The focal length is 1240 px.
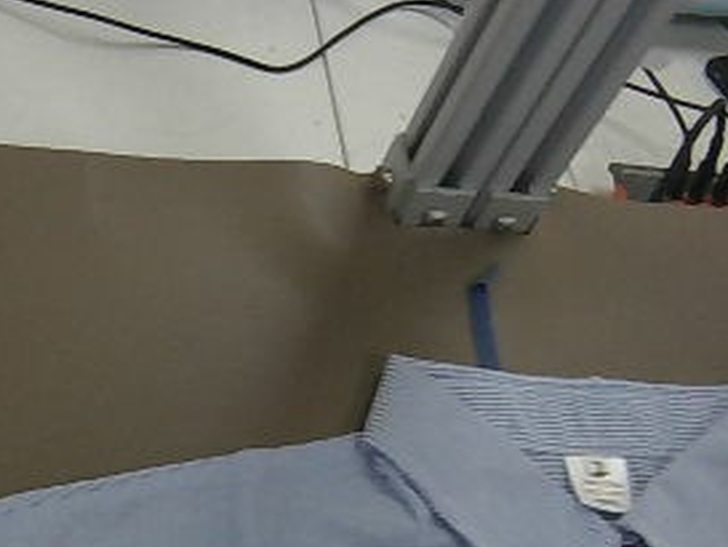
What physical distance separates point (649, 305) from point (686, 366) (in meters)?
0.032

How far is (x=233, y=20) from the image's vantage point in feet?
2.456

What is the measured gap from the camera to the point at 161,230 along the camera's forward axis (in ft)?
1.599

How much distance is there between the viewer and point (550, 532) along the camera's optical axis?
455 mm

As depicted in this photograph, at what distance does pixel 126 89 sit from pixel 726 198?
13.37 inches

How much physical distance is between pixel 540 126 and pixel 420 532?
0.167 metres

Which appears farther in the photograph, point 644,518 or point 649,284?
point 649,284

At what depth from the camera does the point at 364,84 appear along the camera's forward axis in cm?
75.2

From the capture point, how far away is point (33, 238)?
46.4cm

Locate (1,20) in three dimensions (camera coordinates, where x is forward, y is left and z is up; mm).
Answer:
(686, 199, 139)

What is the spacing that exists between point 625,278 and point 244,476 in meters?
0.212

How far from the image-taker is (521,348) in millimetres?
513

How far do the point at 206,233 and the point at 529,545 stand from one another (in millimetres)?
173

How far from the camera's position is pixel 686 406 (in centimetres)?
51.7

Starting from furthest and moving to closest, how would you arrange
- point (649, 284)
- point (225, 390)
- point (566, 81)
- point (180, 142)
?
point (180, 142)
point (649, 284)
point (566, 81)
point (225, 390)

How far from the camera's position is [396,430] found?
0.454 meters

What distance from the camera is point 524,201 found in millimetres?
530

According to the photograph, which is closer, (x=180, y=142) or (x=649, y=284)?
(x=649, y=284)

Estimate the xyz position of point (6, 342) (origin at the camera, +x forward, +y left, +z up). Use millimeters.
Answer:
(432, 127, -24)

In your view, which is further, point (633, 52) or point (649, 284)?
point (649, 284)

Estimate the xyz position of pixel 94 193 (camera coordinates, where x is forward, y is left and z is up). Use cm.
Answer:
(48.8, 10.6, 3.2)

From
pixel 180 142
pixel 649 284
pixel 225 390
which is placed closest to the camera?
pixel 225 390

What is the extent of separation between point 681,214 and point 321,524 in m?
0.258
